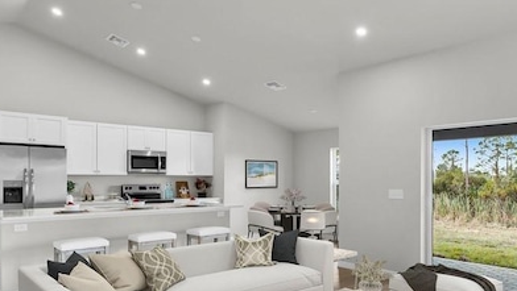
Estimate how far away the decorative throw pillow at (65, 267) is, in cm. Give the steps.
Edge pixels: (46, 272), (83, 257)
True span ≈ 26.6 cm
Apparent span = √((83 − 46)² + (272 − 257)²) = 40 px
Focal length ≈ 430 px
Distance from the camera = focal length × true span / apparent span = 430 × 26.6 / 40 = 285.9 cm
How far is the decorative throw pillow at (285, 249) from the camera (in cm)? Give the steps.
Edge pixels: (288, 231), (288, 263)
True span ≈ 33.2 cm
Apparent span = 263 − 231 = 32 px
Distance from the camera = focal length × true span / apparent span = 430 × 33.2 / 32 = 446.1 cm
